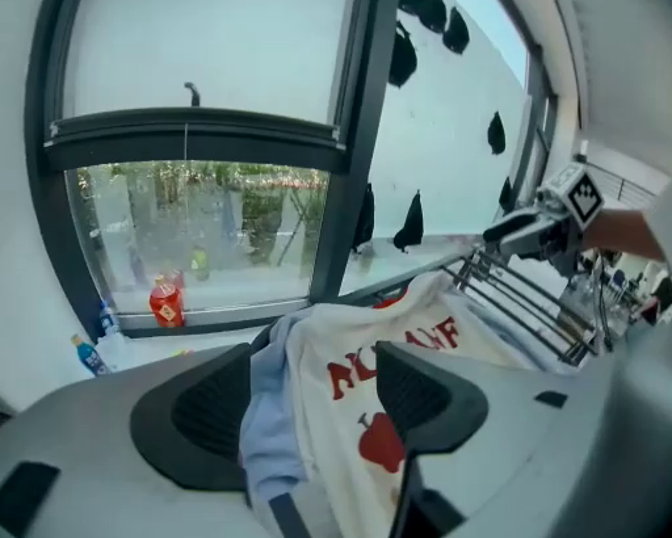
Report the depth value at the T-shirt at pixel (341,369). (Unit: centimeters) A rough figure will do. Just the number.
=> 21
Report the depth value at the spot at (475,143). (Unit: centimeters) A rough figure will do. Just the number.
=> 88
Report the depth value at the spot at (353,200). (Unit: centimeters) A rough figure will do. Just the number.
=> 61
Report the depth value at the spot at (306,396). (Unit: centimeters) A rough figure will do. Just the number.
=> 18
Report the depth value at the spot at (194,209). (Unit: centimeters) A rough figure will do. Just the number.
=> 48
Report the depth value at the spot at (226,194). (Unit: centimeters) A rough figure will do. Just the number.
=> 50
